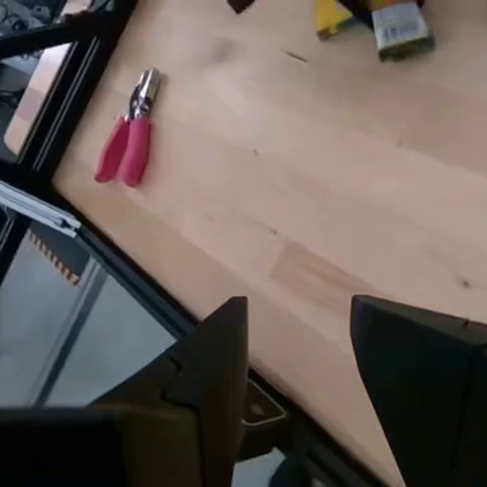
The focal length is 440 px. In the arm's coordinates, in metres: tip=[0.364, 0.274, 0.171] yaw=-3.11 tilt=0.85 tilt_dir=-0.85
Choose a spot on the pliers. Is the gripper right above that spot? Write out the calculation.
Pliers: pixel (125, 153)
Going straight down, the gripper lands at: (470, 341)
Offset right in the picture ≈ -0.327 m
Offset up in the picture ≈ 0.206 m
Picture right, in the arm's axes = (cos(yaw), sin(yaw)) = (cos(-3.11), sin(-3.11)) = (-1.000, -0.032)
Picture up, in the arm's axes = (-sin(yaw), cos(yaw)) = (0.032, -1.000)
Move = offset right × picture right + offset up × picture up = -0.327 × (-1.000, -0.032) + 0.206 × (0.032, -1.000) = (0.334, -0.196) m
New position = tip + move = (0.364, 0.274) + (0.334, -0.196) = (0.698, 0.078) m
Distance to move = √(0.334² + (-0.196)²) = 0.387 m
Lined up (within 0.02 m)? 0.387 ≥ 0.02, so no
